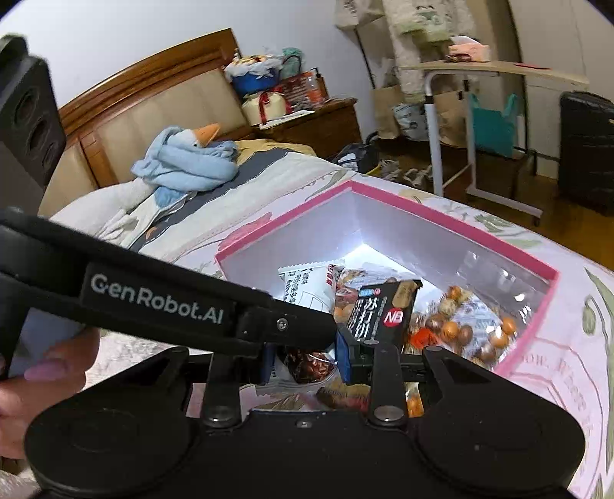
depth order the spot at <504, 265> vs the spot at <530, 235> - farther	The spot at <530, 235>.
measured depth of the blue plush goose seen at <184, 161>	0.83 m.
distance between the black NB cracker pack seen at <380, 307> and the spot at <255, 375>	0.16 m.
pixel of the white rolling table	<495, 66>
